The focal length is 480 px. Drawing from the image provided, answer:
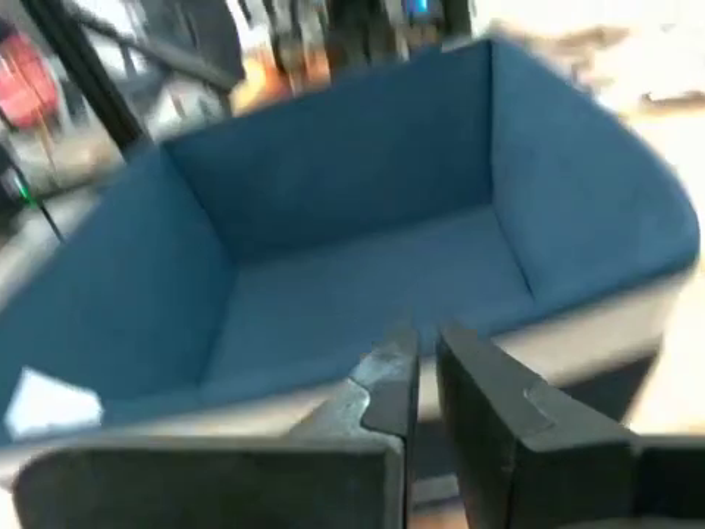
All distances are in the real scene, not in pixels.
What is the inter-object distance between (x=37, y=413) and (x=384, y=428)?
0.233m

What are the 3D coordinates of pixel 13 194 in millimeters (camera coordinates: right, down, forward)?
(-599, -124, 876)

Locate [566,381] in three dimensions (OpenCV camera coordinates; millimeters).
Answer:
(69, 38, 150)

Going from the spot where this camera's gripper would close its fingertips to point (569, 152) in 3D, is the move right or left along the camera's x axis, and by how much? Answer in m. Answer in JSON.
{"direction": "right", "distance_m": 0.086}

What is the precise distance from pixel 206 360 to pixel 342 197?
0.546 ft

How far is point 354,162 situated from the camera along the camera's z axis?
0.384m

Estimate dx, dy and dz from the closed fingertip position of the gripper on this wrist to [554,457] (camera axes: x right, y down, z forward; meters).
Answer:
(0.006, 0.003, -0.056)

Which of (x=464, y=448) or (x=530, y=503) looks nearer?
(x=530, y=503)

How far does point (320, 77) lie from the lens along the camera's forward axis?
0.524 metres

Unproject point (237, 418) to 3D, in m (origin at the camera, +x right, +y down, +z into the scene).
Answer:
(-0.036, 0.048, 0.151)

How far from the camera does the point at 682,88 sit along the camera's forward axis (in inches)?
16.03

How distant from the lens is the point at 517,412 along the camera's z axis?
0.064 m

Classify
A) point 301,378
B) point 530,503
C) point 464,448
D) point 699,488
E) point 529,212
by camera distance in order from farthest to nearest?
point 529,212
point 301,378
point 464,448
point 530,503
point 699,488

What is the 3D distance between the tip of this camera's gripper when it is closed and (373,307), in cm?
23.6

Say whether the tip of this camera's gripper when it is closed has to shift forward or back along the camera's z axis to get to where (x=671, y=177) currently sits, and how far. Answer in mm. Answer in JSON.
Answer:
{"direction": "forward", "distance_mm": 32}

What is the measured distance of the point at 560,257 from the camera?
244 millimetres

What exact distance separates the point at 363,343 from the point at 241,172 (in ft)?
0.580

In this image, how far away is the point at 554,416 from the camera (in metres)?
0.062

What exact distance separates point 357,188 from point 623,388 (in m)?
0.274

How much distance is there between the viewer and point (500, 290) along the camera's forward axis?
1.037ft

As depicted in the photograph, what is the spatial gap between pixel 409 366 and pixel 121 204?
299mm

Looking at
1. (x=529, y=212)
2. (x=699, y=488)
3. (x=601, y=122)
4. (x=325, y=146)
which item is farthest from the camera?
(x=325, y=146)

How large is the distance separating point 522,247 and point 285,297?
18.6cm

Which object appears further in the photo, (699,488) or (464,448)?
(464,448)

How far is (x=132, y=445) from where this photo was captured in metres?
0.036

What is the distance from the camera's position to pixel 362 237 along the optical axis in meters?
0.416

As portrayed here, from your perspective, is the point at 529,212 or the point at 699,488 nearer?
the point at 699,488
